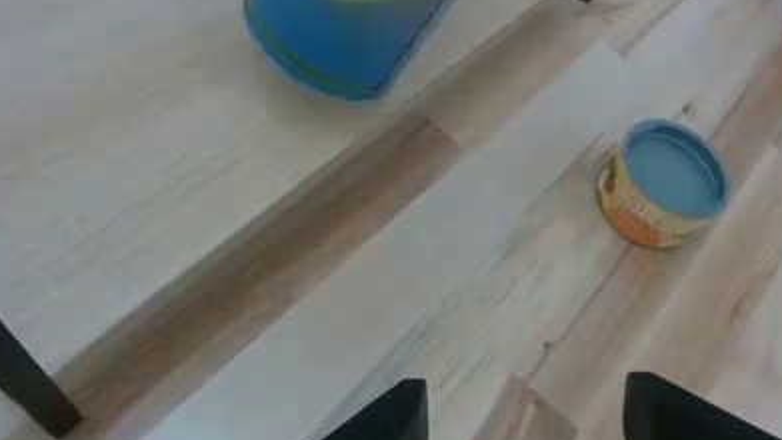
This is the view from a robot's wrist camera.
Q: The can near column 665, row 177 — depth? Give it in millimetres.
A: 348
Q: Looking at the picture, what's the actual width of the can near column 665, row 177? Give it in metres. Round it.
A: 0.06
